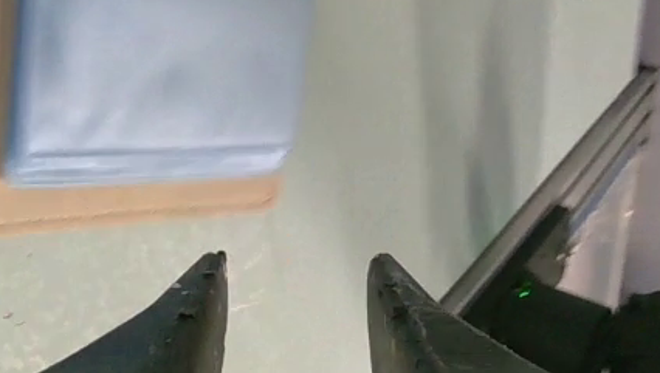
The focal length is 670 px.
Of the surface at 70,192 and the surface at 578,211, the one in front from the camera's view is the surface at 70,192.
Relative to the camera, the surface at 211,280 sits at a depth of 4.9 inches.
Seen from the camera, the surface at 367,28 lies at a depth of 10.2 inches.
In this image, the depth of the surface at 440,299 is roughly 15.2 inches.
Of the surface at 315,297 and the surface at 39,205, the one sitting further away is the surface at 315,297.
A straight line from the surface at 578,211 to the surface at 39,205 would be 17.9 inches long.
